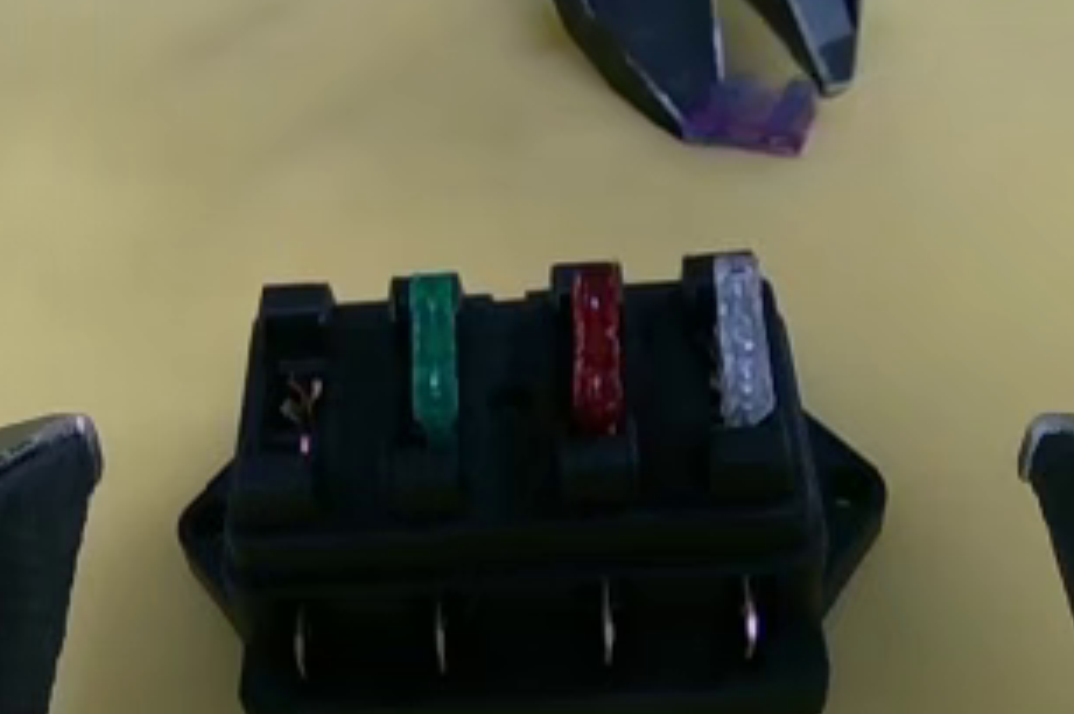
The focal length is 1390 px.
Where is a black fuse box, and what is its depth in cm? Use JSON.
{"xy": [550, 544], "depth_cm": 13.8}
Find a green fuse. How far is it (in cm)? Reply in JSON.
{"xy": [435, 292], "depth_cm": 14.7}
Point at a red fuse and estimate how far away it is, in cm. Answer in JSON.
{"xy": [596, 285], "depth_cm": 14.6}
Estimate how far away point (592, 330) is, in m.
0.14
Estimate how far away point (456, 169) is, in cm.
21.3
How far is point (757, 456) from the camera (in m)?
0.13
